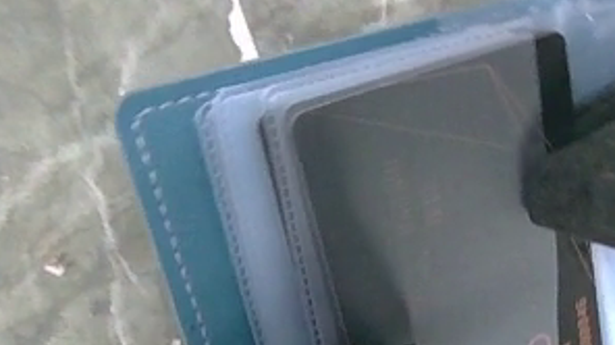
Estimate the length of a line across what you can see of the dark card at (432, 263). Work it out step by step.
Real span: about 4.6 cm
Endpoints: (335, 288), (555, 234)
Span in the image = sqrt((555 - 335)^2 + (288 - 234)^2) = 227 px
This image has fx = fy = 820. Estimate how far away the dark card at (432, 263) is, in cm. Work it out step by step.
Distance from the camera = focal length * real span / span in the image = 820 * 4.6 / 227 = 16.6 cm
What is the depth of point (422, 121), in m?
0.15
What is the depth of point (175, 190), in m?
0.14
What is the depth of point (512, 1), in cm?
15.5
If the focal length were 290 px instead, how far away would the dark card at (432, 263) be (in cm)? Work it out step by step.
Distance from the camera = focal length * real span / span in the image = 290 * 4.6 / 227 = 5.9 cm
